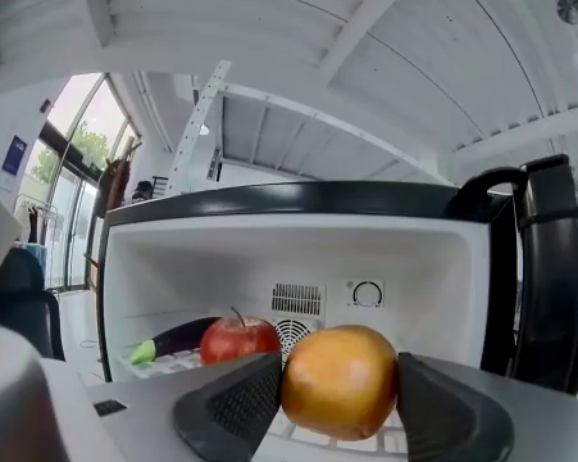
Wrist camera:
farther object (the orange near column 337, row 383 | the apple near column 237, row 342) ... The apple
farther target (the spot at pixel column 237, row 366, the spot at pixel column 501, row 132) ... The spot at pixel column 501, row 132
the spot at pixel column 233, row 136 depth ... 40.2 inches
